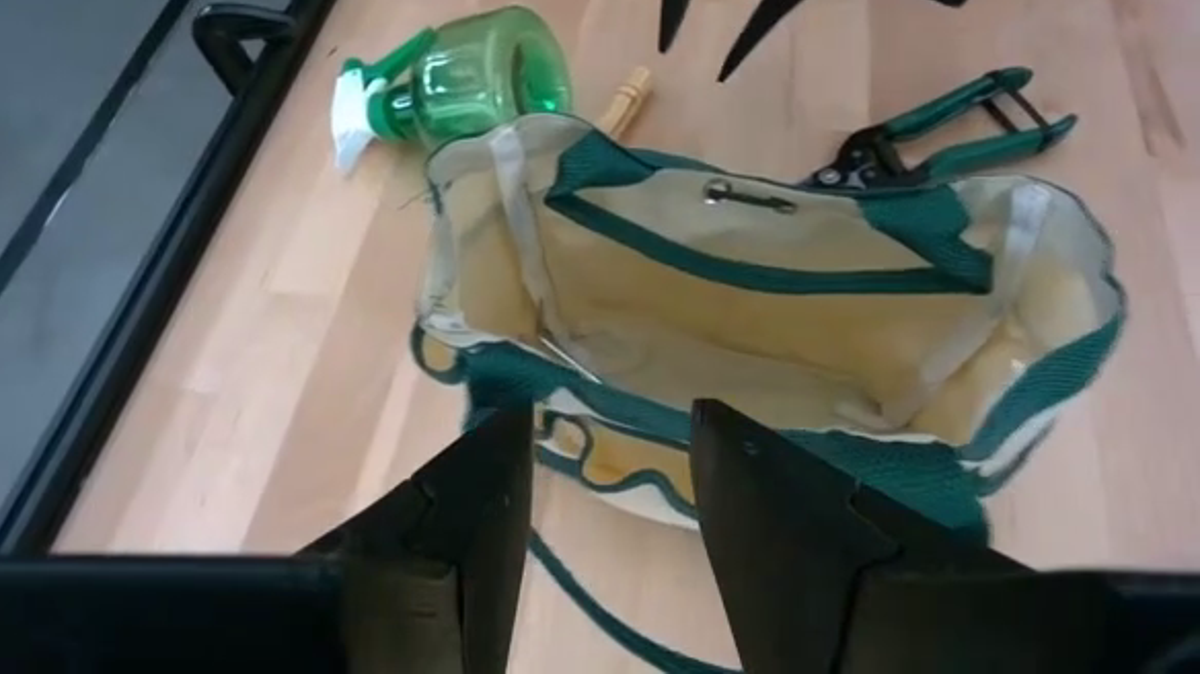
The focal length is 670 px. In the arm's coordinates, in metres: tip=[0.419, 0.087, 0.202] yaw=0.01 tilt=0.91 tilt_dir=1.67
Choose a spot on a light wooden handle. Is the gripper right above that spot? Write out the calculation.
Light wooden handle: at (631, 95)
Going straight down, the gripper lands at: (630, 606)
Error right in the image ~ 0.019 m
Error up in the image ~ 0.286 m
Image right, in the arm's axes = (cos(yaw), sin(yaw)) = (cos(0.01), sin(0.01)) = (1.000, 0.010)
Image up, in the arm's axes = (-sin(yaw), cos(yaw)) = (-0.010, 1.000)
Move = error right * image right + error up * image up = 0.019 * (1.000, 0.010) + 0.286 * (-0.010, 1.000) = (0.016, 0.286) m
Goal = tip + move = (0.419, 0.087) + (0.016, 0.286) = (0.435, 0.373) m
Length of the move = sqrt(0.016**2 + 0.286**2) = 0.286 m
Lined up (within 0.02 m)? 0.286 >= 0.02, so no
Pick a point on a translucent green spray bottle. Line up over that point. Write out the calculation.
Translucent green spray bottle: at (485, 64)
Going straight down, the gripper lands at: (630, 606)
Error right in the image ~ -0.056 m
Error up in the image ~ 0.241 m
Image right, in the arm's axes = (cos(yaw), sin(yaw)) = (cos(0.01), sin(0.01)) = (1.000, 0.010)
Image up, in the arm's axes = (-sin(yaw), cos(yaw)) = (-0.010, 1.000)
Move = error right * image right + error up * image up = -0.056 * (1.000, 0.010) + 0.241 * (-0.010, 1.000) = (-0.058, 0.240) m
Goal = tip + move = (0.419, 0.087) + (-0.058, 0.240) = (0.361, 0.327) m
Length of the move = sqrt((-0.058)**2 + 0.240**2) = 0.247 m
Lined up before the move (within 0.02 m)? 0.247 >= 0.02, so no
